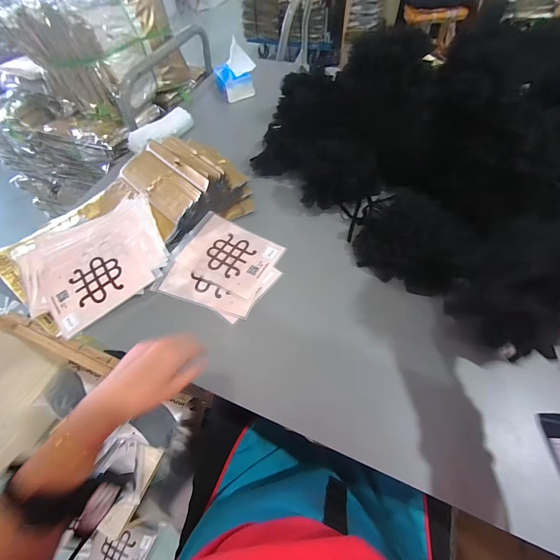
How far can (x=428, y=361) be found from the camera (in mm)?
449

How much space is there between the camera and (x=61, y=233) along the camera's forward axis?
0.61m

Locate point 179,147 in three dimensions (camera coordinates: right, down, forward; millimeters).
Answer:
(-254, -336, 661)

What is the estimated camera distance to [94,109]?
31.48 inches

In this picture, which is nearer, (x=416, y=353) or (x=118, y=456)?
(x=416, y=353)

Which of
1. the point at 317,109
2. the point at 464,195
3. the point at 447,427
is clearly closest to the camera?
the point at 447,427

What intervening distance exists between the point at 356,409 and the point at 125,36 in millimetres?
1104

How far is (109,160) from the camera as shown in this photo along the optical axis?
795mm

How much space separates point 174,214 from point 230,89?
57.3 cm

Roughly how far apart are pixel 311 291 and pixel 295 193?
271 millimetres

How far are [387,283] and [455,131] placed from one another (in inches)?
13.00

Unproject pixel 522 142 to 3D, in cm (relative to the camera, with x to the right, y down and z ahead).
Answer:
(41.3, -23.5, 44.4)

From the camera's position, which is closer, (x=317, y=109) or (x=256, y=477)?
(x=256, y=477)

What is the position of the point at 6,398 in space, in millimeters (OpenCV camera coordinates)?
(-636, 277, 607)

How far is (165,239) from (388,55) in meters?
0.56

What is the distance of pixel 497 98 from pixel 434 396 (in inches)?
20.95

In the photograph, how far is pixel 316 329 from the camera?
1.789 feet

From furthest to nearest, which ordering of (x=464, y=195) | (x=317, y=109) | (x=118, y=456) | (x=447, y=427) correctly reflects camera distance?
(x=118, y=456) > (x=317, y=109) > (x=464, y=195) > (x=447, y=427)

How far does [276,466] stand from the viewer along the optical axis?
0.51 m

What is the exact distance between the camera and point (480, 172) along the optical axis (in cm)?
49.9

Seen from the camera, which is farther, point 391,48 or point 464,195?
point 464,195

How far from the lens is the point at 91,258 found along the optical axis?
0.56 metres

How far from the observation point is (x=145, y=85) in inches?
31.78
